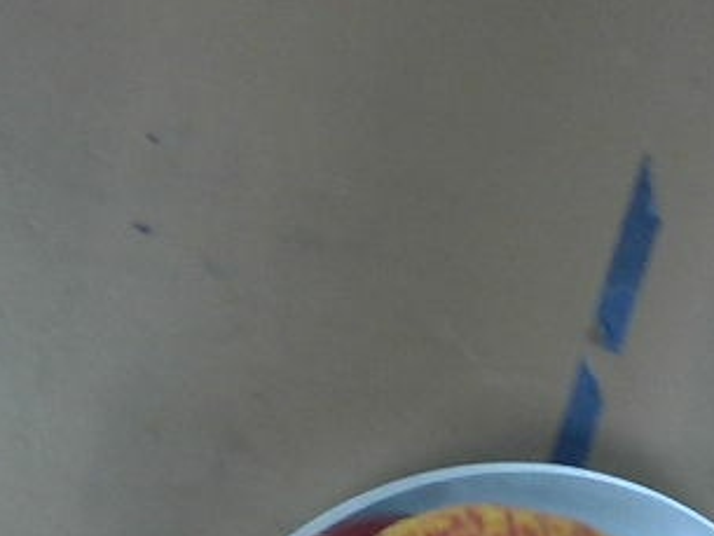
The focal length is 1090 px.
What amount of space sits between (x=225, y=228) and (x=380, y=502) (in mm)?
82

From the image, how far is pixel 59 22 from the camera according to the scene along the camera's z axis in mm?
284

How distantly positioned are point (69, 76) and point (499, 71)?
0.365ft

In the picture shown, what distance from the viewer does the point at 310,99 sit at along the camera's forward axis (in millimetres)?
286

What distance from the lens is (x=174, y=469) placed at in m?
0.297

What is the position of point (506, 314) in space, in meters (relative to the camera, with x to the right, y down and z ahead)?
(0.040, 0.013, 0.291)

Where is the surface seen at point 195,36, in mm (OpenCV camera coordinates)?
(-41, -59, 284)

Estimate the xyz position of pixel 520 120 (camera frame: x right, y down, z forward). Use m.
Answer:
(0.043, -0.039, 0.286)

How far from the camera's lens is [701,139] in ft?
0.939

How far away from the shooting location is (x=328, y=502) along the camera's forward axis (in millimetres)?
297

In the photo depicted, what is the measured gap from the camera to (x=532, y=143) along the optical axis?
0.287 m

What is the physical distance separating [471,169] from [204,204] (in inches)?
2.79

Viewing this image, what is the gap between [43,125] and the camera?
28.7 cm

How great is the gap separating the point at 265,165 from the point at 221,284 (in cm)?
3.4

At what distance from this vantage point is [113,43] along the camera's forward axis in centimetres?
28.4

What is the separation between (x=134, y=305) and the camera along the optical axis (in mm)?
292

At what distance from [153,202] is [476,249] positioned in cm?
8.6

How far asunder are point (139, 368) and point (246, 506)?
48 millimetres
